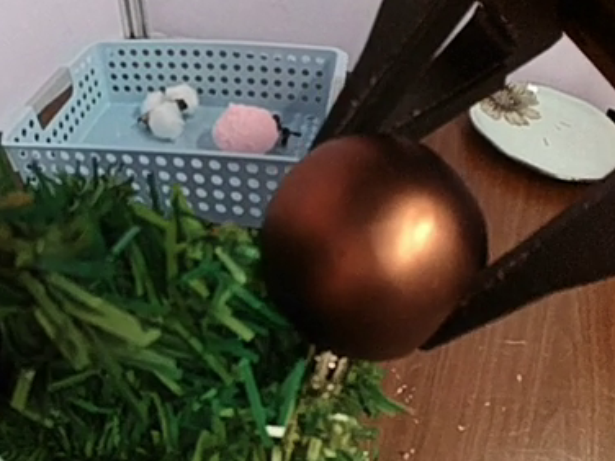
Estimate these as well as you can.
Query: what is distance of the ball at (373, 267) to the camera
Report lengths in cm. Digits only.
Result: 9.5
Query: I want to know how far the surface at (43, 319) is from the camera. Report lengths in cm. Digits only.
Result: 6.8
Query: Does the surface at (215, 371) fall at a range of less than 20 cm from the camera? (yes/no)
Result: Yes.
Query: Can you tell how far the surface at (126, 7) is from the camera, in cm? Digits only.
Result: 77.4
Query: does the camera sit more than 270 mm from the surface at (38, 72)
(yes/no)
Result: Yes.
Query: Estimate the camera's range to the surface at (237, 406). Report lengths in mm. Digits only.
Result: 100
